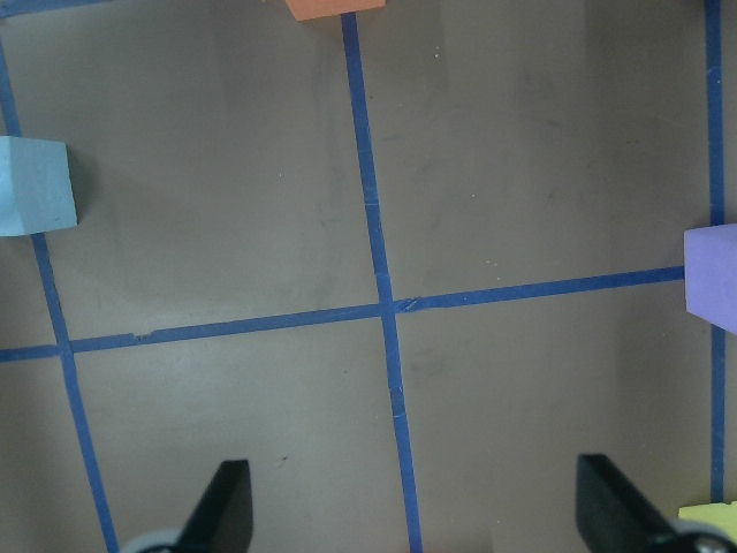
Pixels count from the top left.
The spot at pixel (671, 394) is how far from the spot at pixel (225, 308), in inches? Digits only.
13.3
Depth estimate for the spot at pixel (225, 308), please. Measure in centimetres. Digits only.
39.4
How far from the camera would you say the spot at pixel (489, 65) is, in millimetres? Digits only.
357
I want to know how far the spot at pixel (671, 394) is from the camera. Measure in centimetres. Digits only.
40.0
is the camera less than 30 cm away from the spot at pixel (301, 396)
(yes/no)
no
